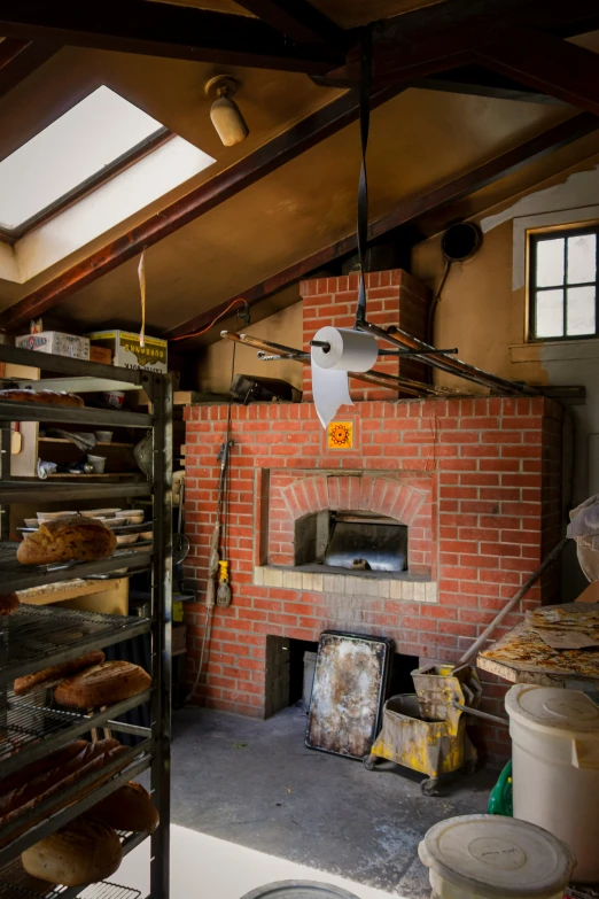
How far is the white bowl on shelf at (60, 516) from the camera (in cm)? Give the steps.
Edge pixels: (37, 523), (80, 514)
True size: about 22.6 cm
Apparent size = sqrt((80 - 37)^2 + (523 - 514)^2) = 44 px
Focal length: about 650 px
Distance = focal length * true size / apparent size = 650 * 22.6 / 44 = 333.9 cm
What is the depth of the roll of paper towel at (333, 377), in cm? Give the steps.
Edge pixels: (326, 327), (326, 428)
True size: about 29.4 cm
Apparent size = 428 - 327 = 101 px
Distance = focal length * true size / apparent size = 650 * 29.4 / 101 = 189.2 cm
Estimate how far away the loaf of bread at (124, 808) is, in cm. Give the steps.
Edge pixels: (88, 813), (158, 813)
True size: about 18.3 cm
Apparent size = 158 - 88 = 70 px
Distance = focal length * true size / apparent size = 650 * 18.3 / 70 = 169.9 cm
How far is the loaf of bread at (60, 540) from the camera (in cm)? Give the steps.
Edge pixels: (17, 549), (117, 542)
True size: about 25.4 cm
Apparent size = sqrt((117 - 17)^2 + (549 - 542)^2) = 100 px
Distance = focal length * true size / apparent size = 650 * 25.4 / 100 = 165.1 cm
